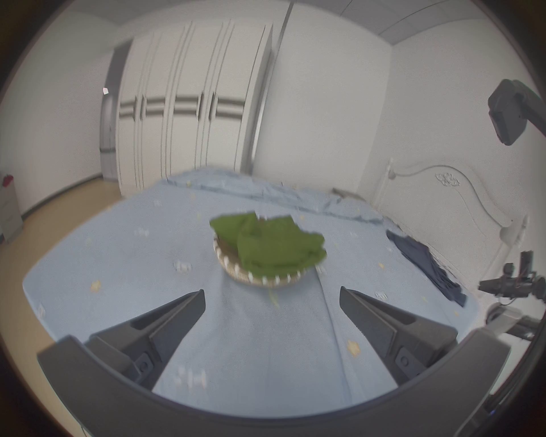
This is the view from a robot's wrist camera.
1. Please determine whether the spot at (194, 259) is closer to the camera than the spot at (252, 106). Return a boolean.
true
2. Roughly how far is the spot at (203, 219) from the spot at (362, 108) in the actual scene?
2.23 m
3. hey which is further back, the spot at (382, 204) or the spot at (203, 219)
the spot at (382, 204)
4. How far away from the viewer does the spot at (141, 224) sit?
0.43 m
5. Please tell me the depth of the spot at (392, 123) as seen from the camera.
1.27 m
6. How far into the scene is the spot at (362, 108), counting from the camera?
1.46 m
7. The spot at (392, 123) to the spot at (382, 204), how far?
1.03 m
